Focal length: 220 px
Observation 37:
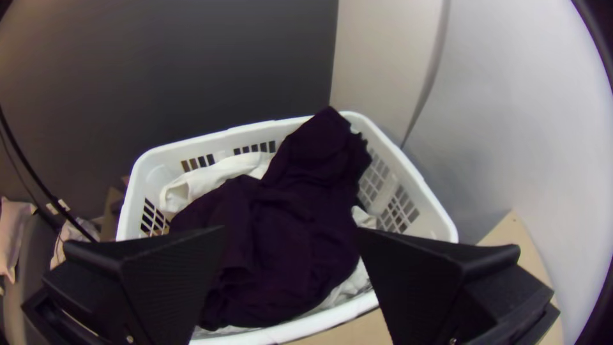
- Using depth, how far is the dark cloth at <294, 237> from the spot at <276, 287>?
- The distance of the dark cloth at <294, 237> from the spot at <276, 287> is about 7.7 centimeters.
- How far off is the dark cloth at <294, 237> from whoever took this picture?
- The distance between the lens and the dark cloth at <294, 237> is 30.5 centimeters.
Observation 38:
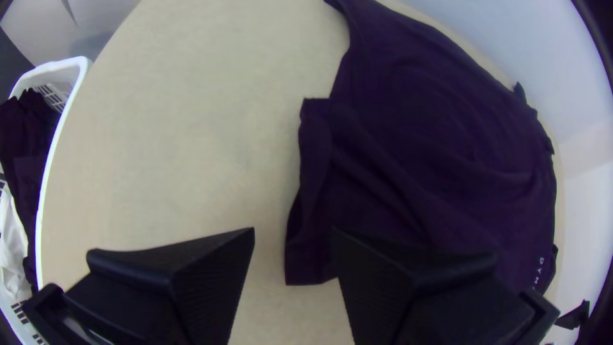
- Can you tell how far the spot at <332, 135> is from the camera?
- The spot at <332, 135> is at a depth of 16.3 centimeters.
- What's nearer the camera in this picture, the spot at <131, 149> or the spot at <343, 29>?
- Out of the spot at <131, 149> and the spot at <343, 29>, closest to the camera is the spot at <131, 149>.
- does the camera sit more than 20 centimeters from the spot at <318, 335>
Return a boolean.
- False
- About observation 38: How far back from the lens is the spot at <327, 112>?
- The range from the camera to the spot at <327, 112> is 17.1 centimeters.
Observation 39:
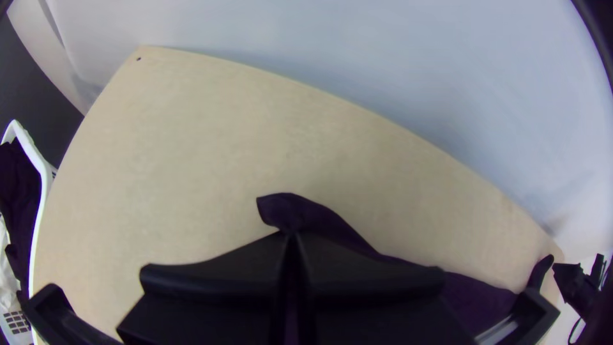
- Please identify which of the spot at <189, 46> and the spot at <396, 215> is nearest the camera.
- Between the spot at <396, 215> and the spot at <189, 46>, the nearer to the camera turns out to be the spot at <396, 215>.
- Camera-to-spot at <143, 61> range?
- The distance from the camera to the spot at <143, 61> is 21.0 centimeters.
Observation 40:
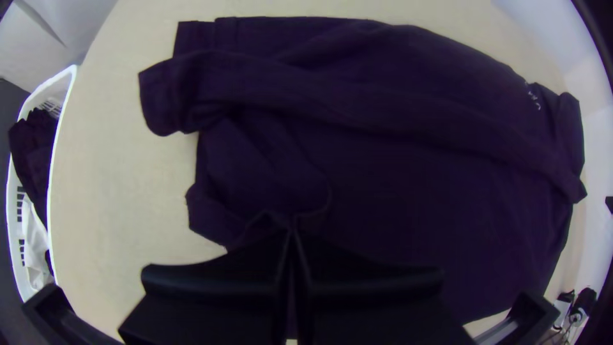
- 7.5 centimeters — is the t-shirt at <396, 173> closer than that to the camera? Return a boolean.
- False
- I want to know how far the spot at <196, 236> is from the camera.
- The z-distance from the camera to the spot at <196, 236> is 15.5 centimeters.
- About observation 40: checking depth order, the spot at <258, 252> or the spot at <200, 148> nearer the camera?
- Between the spot at <200, 148> and the spot at <258, 252>, the nearer to the camera turns out to be the spot at <258, 252>.
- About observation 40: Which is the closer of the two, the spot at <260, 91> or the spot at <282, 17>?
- When the spot at <260, 91> and the spot at <282, 17> are compared by distance to the camera, the closer is the spot at <260, 91>.
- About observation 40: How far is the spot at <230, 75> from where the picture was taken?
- The distance between the lens and the spot at <230, 75> is 12.3 centimeters.
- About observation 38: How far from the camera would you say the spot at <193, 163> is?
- Relative to the camera, the spot at <193, 163> sits at a depth of 15.5 centimeters.
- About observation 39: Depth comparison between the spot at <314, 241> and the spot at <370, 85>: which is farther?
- Looking at the spot at <314, 241> and the spot at <370, 85>, the one further back is the spot at <370, 85>.
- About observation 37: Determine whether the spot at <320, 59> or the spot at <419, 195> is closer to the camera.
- Comparing the spot at <320, 59> with the spot at <419, 195>, the nearer to the camera is the spot at <419, 195>.
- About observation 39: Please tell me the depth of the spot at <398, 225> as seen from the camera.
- From where the picture was taken, the spot at <398, 225> is about 18.0 centimeters away.
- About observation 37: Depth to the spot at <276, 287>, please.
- In camera coordinates, the spot at <276, 287> has a depth of 27.7 centimeters.
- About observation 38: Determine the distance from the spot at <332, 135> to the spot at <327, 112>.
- The real-world distance between the spot at <332, 135> and the spot at <327, 112> is approximately 2.1 centimeters.
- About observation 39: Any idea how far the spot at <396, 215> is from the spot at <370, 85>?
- The spot at <370, 85> lies at a distance from the spot at <396, 215> of about 13.5 centimeters.
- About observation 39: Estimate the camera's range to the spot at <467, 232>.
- The spot at <467, 232> lies at roughly 18.6 centimeters from the camera.
